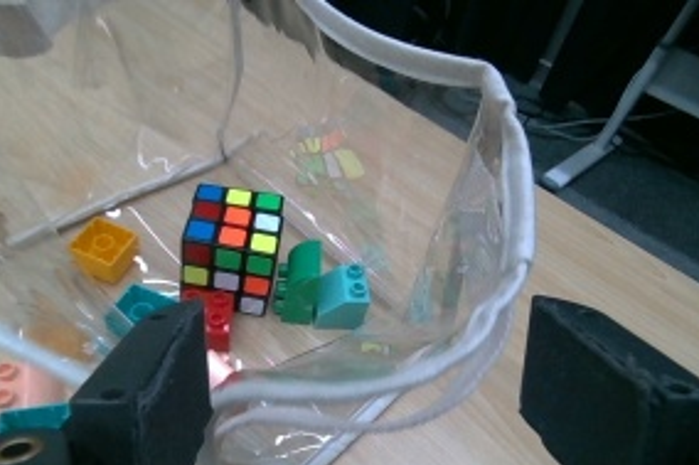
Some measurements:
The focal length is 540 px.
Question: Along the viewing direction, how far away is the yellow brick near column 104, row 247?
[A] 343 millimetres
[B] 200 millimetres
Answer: A

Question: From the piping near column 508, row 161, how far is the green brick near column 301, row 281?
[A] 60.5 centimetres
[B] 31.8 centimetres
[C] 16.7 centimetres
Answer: C

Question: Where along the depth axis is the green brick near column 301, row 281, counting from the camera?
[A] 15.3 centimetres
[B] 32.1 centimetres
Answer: B

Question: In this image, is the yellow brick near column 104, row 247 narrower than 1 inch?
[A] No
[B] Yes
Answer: A

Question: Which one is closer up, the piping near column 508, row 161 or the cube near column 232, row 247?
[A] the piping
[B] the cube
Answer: A

